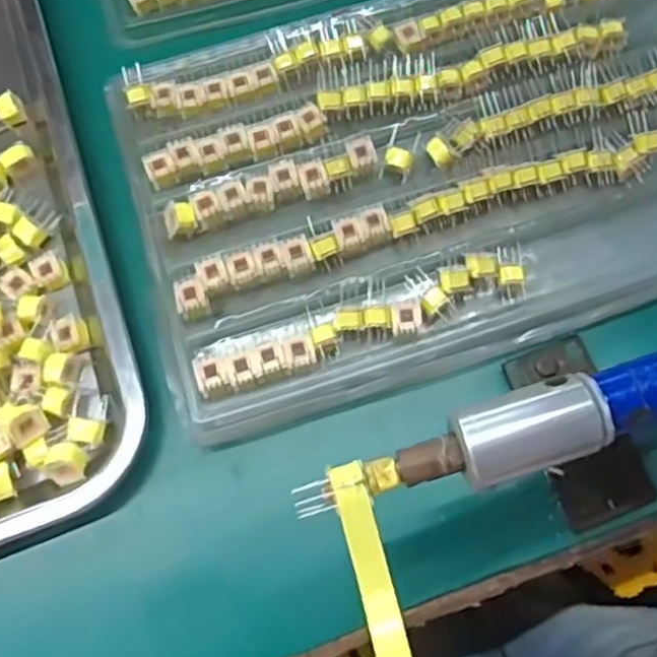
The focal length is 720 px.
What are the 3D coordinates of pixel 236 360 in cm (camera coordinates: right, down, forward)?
(-4.1, 1.3, 33.2)

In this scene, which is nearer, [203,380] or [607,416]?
[607,416]

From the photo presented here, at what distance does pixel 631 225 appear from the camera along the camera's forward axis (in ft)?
1.16

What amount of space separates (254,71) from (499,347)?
0.19m

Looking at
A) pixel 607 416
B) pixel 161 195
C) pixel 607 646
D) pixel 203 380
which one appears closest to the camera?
pixel 607 416

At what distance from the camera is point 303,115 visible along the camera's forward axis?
1.196 ft

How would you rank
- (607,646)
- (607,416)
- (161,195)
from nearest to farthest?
1. (607,416)
2. (161,195)
3. (607,646)

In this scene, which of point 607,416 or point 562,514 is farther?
point 562,514

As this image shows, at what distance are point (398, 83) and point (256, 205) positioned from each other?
100 millimetres

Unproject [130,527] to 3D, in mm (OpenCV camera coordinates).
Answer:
(-91, 90, 353)

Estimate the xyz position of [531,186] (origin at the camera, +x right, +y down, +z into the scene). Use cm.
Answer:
(10.2, -7.2, 34.9)

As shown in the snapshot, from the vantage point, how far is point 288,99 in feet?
1.22

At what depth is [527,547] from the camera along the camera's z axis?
0.33 m

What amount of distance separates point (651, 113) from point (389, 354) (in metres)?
0.19

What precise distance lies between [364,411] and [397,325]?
0.169ft

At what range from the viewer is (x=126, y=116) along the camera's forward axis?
15.09 inches

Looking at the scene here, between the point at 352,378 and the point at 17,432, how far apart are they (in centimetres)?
15.1

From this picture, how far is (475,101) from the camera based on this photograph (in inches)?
14.51

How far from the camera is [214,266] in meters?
0.35

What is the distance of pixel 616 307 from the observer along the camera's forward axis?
0.35 m

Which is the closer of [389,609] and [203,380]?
[389,609]

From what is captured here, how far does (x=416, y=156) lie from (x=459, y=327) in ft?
0.30

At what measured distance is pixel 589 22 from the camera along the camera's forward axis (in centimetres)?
37.7
